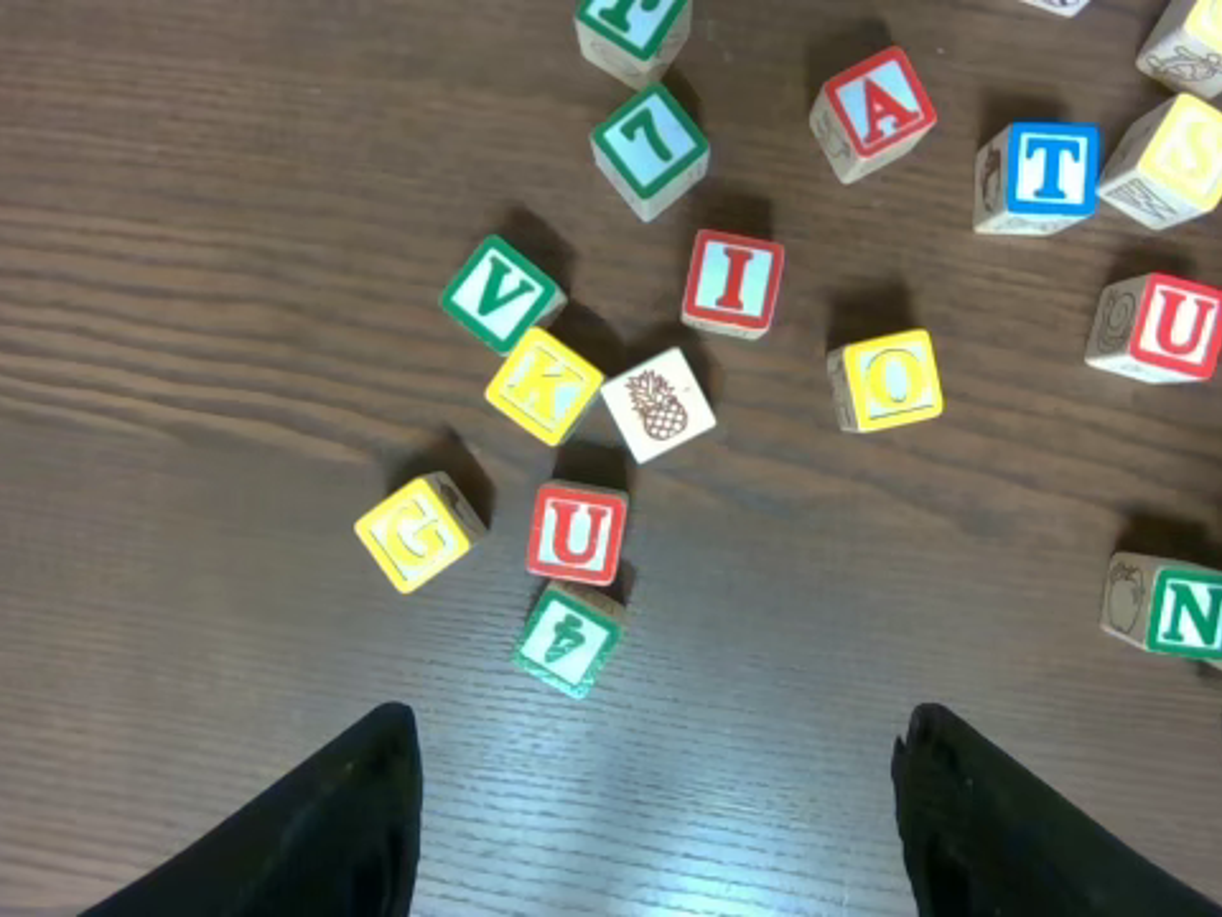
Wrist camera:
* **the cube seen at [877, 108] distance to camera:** 27 cm
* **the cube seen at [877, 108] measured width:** 4 cm
